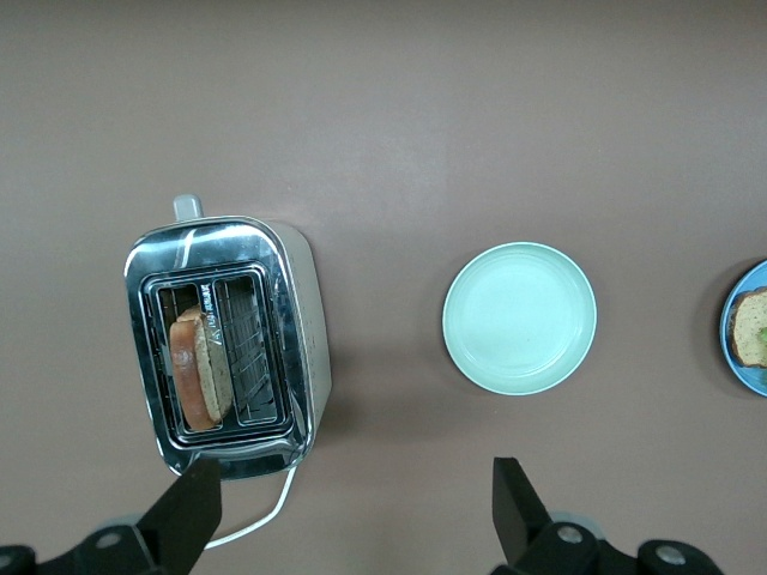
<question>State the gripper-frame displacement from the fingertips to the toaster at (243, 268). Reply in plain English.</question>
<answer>Expressed in the hand's own frame, the displacement to the toaster at (243, 268) is 11.9 cm left, 6.1 cm up and 25.9 cm forward.</answer>
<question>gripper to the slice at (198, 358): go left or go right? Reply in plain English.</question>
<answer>To reach the slice at (198, 358), the hand has to go left.</answer>
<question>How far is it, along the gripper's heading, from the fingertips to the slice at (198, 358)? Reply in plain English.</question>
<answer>Looking down the gripper's axis, the fingertips are behind the slice at (198, 358) by 22.7 cm.</answer>
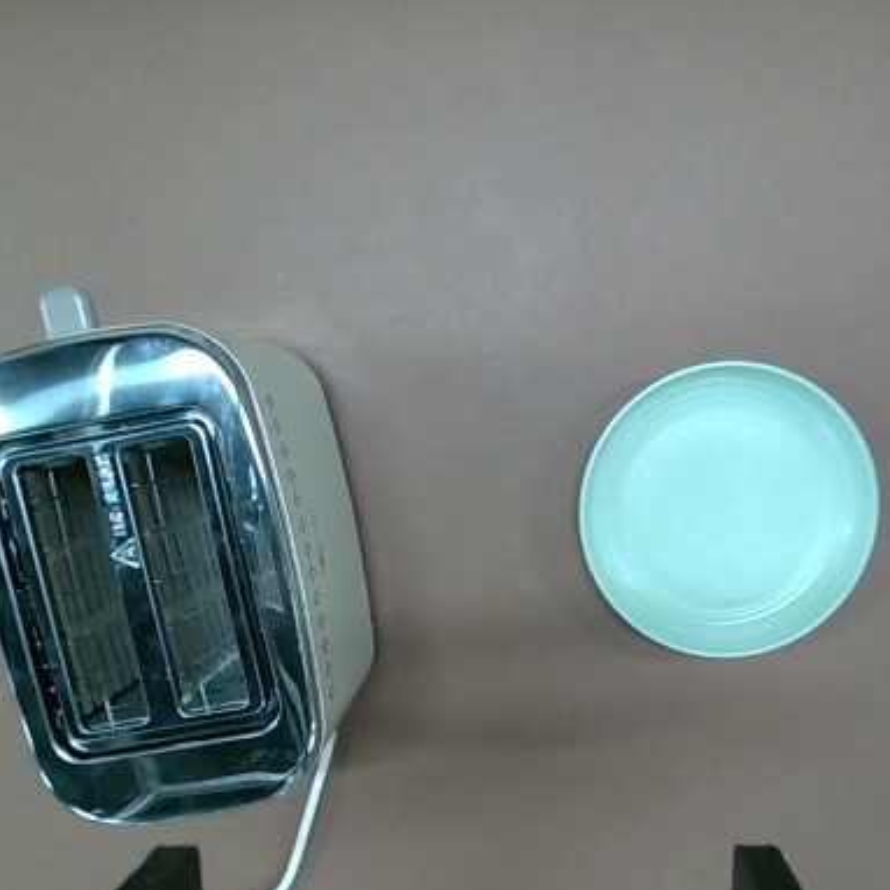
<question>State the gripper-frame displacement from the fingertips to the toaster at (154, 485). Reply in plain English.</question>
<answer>Expressed in the hand's own frame, the displacement to the toaster at (154, 485) is 18.1 cm left, 5.6 cm up and 30.3 cm forward.</answer>
